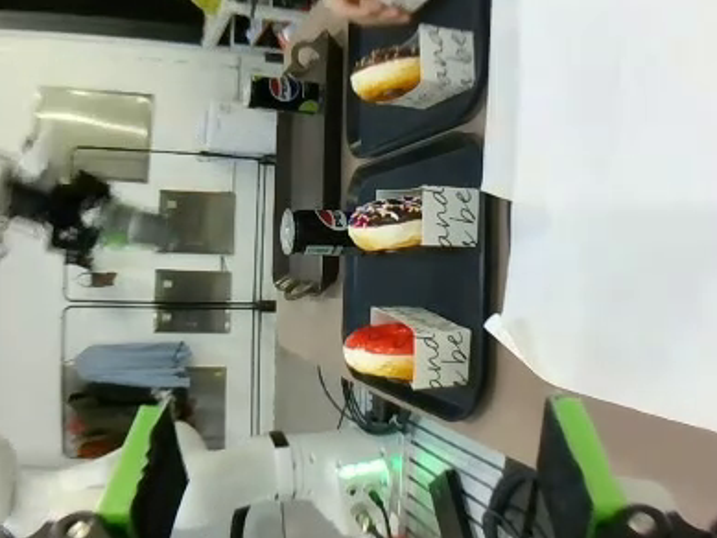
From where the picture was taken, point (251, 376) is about 4426 mm away.
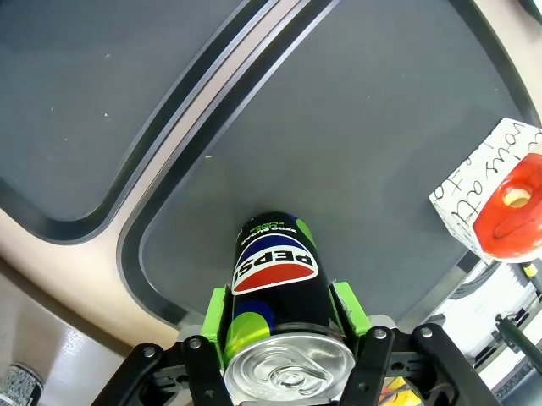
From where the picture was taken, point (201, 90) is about 175 mm away.
